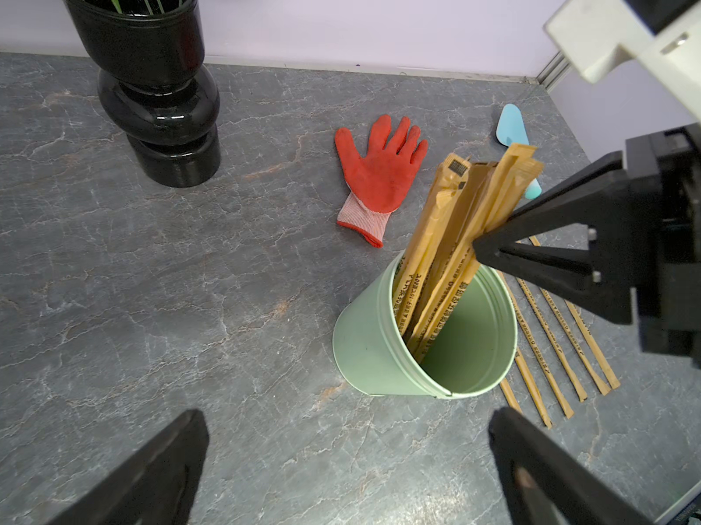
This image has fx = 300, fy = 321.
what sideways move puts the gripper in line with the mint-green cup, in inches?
0.9 to the right
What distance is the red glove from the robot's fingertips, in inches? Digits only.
14.9
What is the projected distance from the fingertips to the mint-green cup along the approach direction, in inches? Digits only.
4.2
